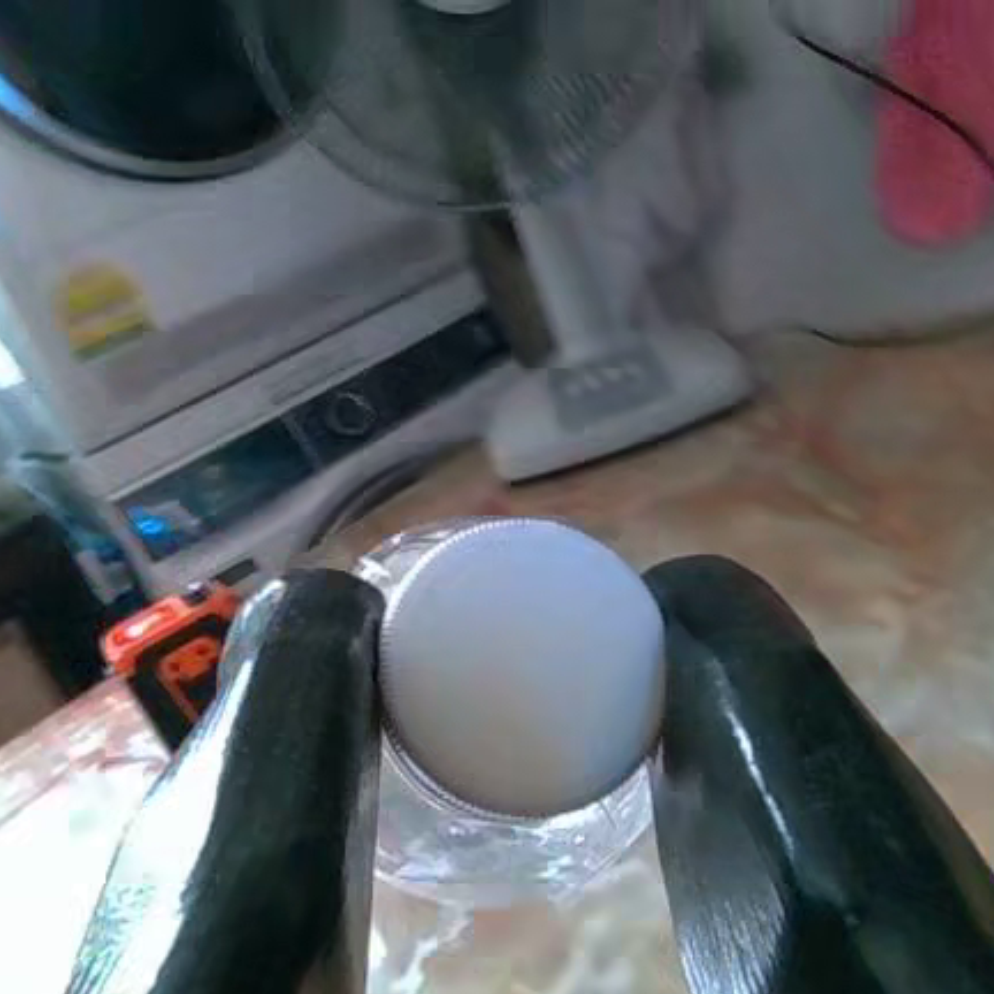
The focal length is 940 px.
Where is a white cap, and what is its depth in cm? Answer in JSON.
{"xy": [521, 633], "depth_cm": 8.9}
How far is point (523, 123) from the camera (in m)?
0.745
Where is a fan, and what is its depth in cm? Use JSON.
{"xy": [541, 86], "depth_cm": 72.4}
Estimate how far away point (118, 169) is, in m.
0.934
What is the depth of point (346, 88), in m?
0.719
